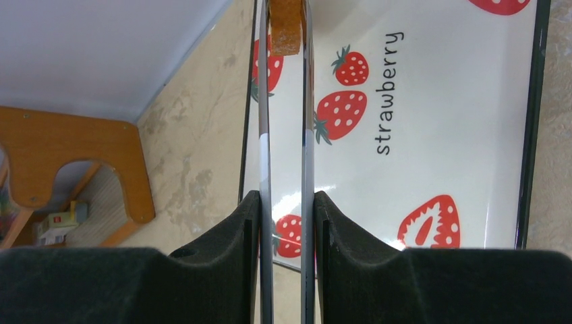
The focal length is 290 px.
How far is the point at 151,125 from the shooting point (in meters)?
0.501

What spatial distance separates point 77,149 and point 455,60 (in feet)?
1.649

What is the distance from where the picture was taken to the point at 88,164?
0.622 meters

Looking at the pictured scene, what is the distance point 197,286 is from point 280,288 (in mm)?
298

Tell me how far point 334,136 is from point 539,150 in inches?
6.14

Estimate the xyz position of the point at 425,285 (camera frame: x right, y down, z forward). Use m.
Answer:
(0.015, 0.013, 0.032)

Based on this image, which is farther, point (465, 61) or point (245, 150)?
point (245, 150)

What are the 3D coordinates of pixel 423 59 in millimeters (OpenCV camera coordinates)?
(109, -88, 238)

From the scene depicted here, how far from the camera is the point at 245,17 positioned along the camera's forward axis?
1.217 feet

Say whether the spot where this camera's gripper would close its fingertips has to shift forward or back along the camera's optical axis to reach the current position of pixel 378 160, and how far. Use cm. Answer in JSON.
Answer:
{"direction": "forward", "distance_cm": 10.9}

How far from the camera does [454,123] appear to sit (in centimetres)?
22.2

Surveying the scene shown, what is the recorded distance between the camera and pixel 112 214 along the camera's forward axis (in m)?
0.552

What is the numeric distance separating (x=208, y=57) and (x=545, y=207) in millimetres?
407

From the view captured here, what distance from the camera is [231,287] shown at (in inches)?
2.47

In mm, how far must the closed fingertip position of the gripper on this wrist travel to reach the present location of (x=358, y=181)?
135

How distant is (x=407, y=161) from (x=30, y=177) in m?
0.466

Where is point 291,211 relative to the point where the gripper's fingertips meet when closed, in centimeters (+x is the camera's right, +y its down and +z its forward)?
(0.2, 3.3, 16.3)

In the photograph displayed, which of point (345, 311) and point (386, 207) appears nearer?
point (345, 311)

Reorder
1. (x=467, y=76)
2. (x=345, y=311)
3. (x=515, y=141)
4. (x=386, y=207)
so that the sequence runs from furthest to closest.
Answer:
(x=386, y=207), (x=467, y=76), (x=515, y=141), (x=345, y=311)

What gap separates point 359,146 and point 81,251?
25.2cm

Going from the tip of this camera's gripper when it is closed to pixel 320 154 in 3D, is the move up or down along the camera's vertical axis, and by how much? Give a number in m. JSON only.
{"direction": "up", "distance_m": 0.027}

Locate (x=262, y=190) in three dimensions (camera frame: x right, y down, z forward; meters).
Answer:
(-0.013, 0.011, 0.137)

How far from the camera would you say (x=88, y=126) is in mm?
465

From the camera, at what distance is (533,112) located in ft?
0.607

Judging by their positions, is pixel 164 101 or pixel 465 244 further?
pixel 164 101

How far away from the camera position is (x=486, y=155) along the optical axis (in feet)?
0.686

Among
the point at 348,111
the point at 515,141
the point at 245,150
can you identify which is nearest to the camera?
the point at 515,141
